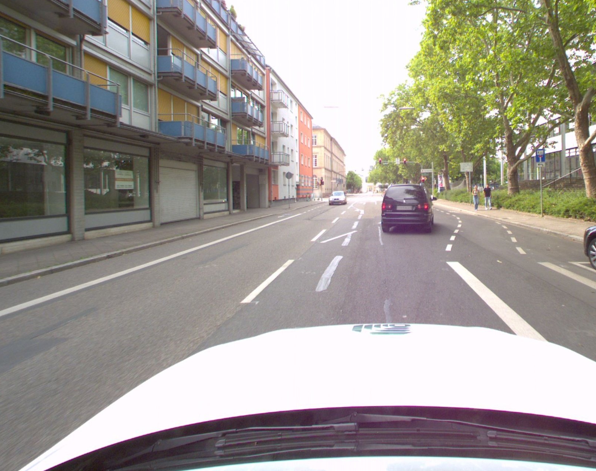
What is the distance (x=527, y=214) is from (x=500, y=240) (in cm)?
929

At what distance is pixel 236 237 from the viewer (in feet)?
44.3

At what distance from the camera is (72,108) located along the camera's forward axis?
1058cm

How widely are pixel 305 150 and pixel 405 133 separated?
13.5 m

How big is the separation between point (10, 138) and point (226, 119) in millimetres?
13690

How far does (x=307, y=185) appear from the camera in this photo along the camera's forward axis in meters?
49.7

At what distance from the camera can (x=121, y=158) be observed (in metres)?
16.8

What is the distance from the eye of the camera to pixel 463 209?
23440mm

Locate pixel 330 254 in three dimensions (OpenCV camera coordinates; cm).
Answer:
(84, 43, 872)

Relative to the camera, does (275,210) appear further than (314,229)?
Yes

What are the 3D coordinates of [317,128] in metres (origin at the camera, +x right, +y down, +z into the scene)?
(4.07, -20.86, 69.63)

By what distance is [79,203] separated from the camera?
1296 centimetres

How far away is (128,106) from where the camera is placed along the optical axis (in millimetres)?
14948

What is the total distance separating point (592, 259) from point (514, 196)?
16.6 m

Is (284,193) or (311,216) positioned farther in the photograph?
(284,193)

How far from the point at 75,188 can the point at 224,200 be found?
12.0 metres

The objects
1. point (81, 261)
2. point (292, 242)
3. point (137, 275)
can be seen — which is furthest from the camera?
point (292, 242)

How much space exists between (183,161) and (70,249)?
8.46 m

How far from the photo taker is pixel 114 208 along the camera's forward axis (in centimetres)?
1748

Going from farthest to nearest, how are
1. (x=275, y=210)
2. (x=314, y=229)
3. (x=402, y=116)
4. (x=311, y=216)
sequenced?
(x=402, y=116) → (x=275, y=210) → (x=311, y=216) → (x=314, y=229)

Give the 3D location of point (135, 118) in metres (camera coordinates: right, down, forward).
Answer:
(-6.22, -4.66, 15.51)

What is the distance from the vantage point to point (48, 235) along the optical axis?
12.2m

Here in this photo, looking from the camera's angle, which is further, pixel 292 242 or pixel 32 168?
pixel 32 168
